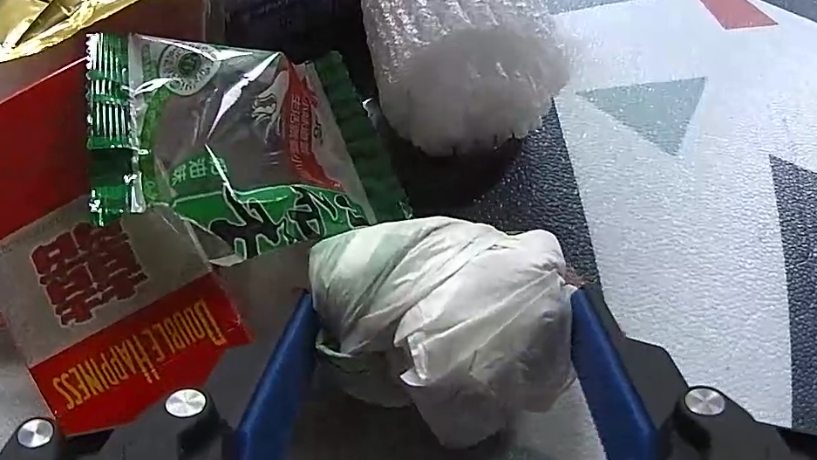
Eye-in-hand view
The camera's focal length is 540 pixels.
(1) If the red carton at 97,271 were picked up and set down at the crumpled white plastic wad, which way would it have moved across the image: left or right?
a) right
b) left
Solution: a)
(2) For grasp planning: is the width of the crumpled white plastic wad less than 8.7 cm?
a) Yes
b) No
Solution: a)
